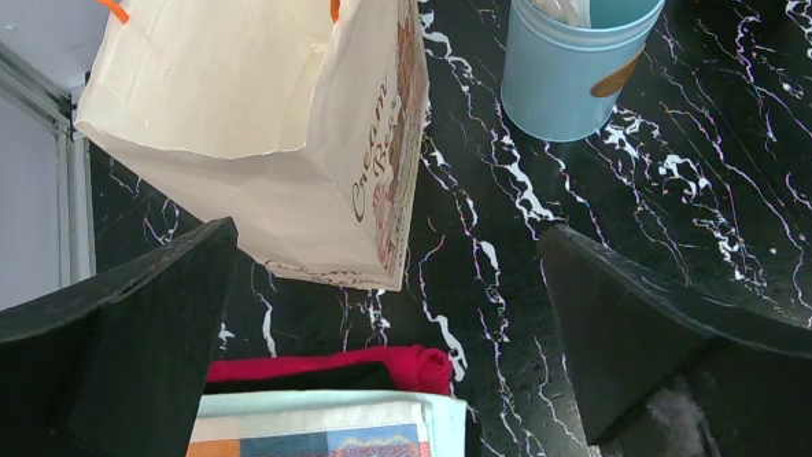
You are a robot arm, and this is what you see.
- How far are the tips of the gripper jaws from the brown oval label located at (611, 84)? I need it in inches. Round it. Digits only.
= 13
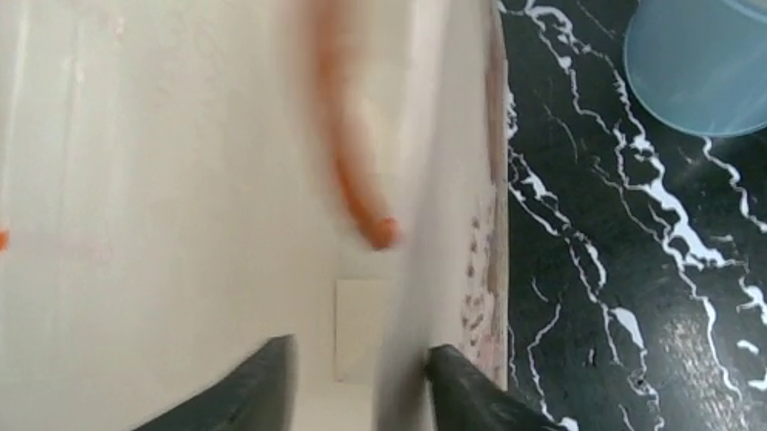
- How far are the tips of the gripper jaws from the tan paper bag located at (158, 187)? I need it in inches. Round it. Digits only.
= 4
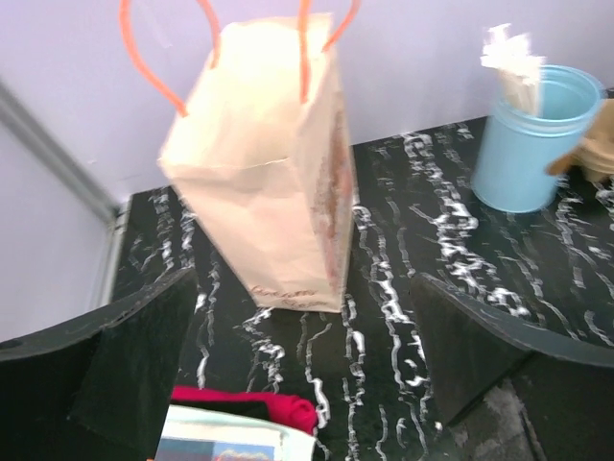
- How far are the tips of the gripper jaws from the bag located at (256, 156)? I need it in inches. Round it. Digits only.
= 15
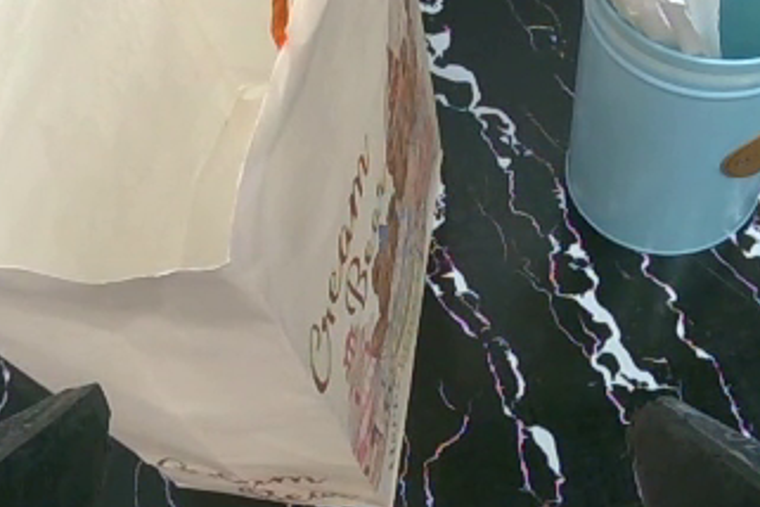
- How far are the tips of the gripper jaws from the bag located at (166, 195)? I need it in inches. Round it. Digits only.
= 12
